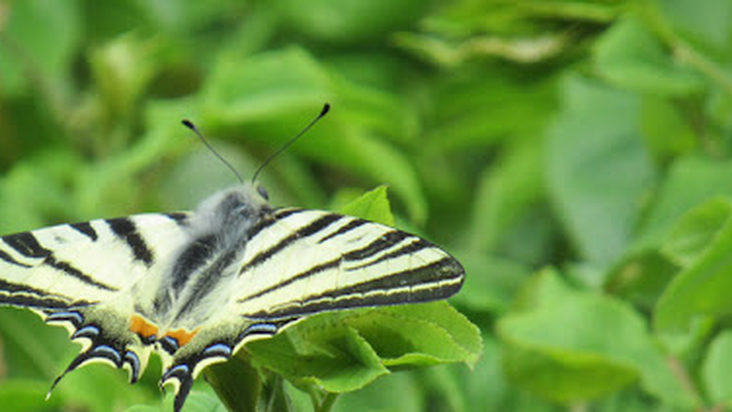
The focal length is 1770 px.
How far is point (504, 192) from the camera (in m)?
0.378
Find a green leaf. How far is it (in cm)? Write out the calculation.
Location: (367, 344)
Edges: (250, 358), (477, 330)
Apparent size = √((477 - 250)² + (358 - 330)²) = 229 px
True size ≈ 2.5 cm
Distance from the camera = focal length × true size / apparent size = 1770 × 2.5 / 229 = 19.3 cm
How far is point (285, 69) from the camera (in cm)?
36.1
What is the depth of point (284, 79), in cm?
36.1
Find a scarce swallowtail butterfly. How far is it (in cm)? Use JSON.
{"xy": [188, 278], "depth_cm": 25.3}
